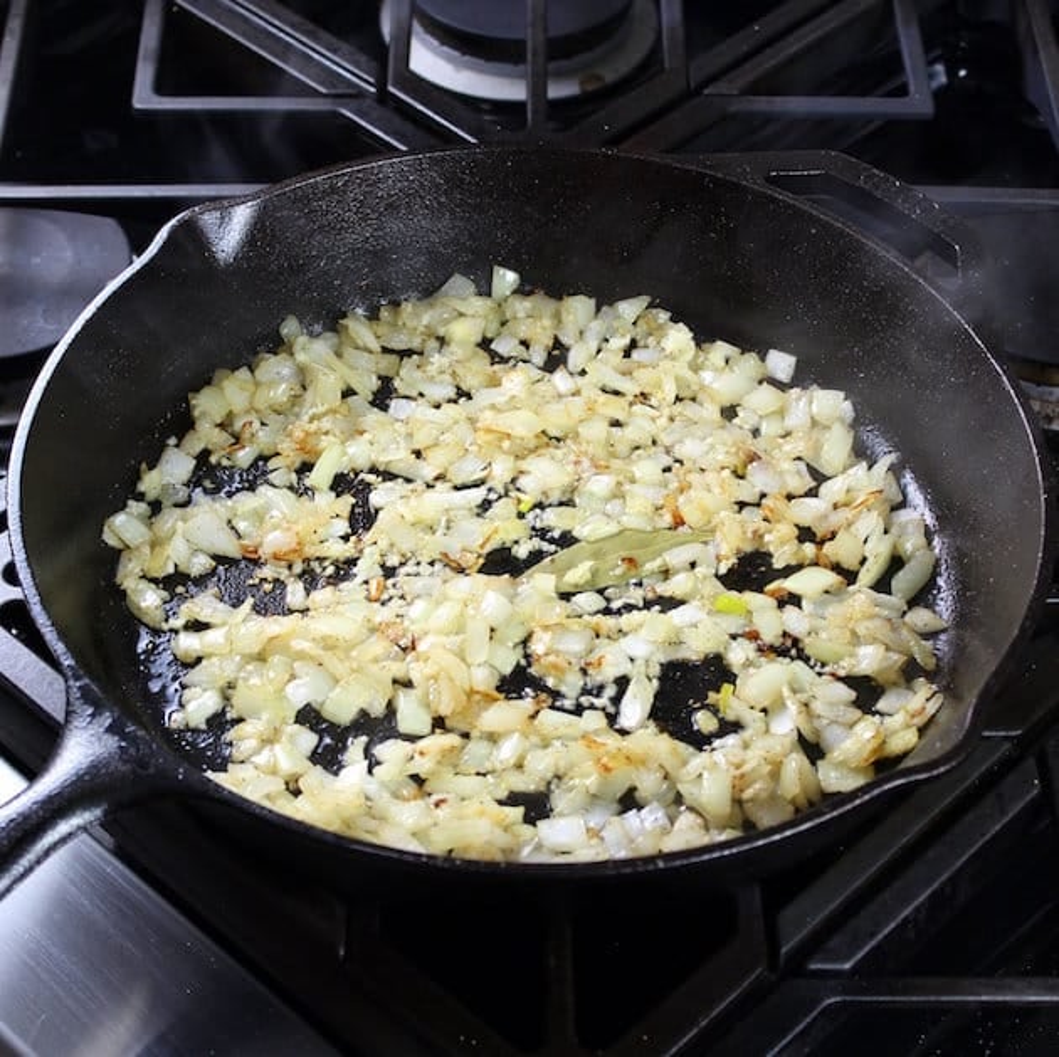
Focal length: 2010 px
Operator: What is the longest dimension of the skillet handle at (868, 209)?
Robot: 3.7 in
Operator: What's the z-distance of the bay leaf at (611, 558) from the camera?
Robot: 23.9 in
